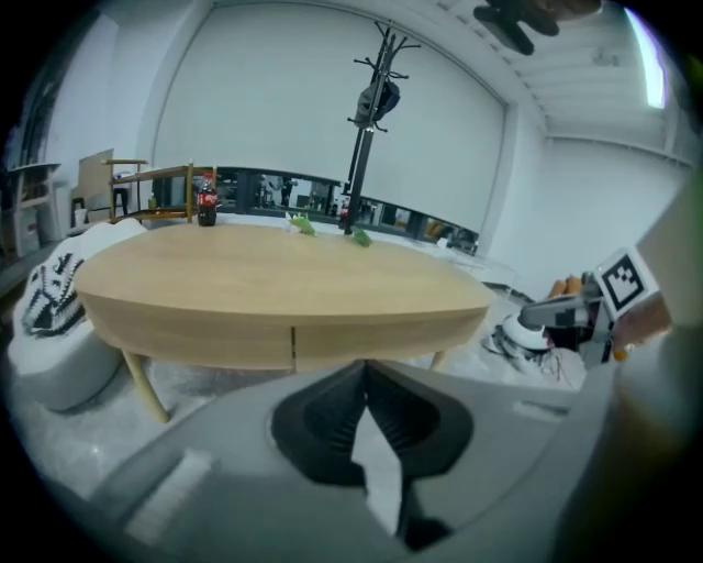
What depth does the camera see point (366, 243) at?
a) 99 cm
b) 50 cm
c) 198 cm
b)
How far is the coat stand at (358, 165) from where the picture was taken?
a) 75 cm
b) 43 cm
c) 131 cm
a)
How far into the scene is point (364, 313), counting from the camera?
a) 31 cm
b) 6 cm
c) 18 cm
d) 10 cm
c)
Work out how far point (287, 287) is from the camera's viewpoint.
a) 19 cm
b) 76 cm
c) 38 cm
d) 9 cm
a)
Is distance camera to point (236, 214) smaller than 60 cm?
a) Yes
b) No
b)
